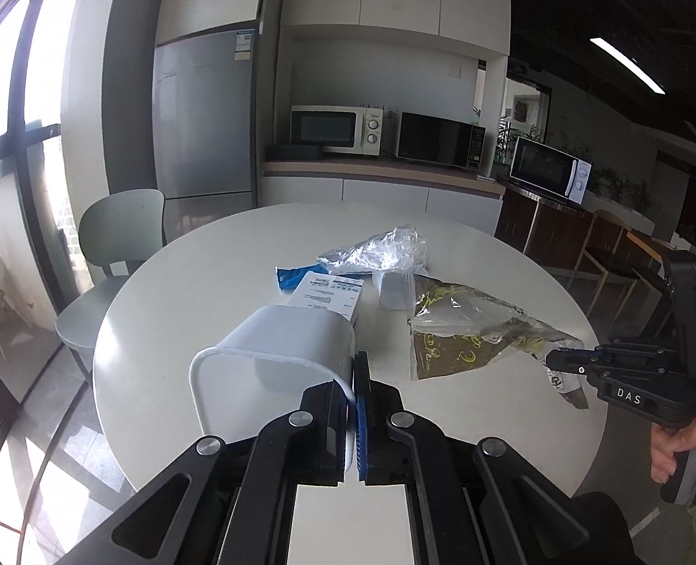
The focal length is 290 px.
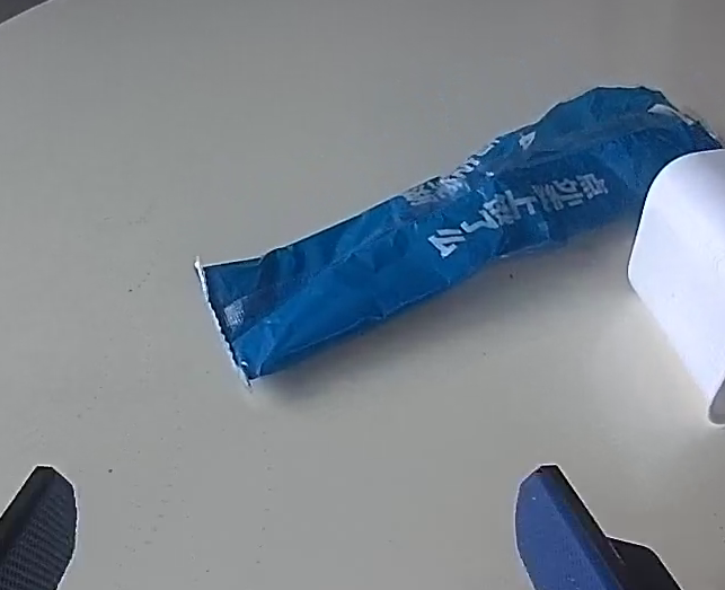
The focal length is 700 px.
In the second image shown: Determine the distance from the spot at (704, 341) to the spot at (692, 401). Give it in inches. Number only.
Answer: 1.2
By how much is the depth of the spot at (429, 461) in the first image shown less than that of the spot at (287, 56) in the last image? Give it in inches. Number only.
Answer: 11.2
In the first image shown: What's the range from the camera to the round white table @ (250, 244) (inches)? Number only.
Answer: 20.2
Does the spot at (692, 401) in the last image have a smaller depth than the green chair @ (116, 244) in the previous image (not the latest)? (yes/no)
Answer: Yes.
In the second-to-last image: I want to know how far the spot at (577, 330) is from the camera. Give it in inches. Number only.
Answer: 13.4
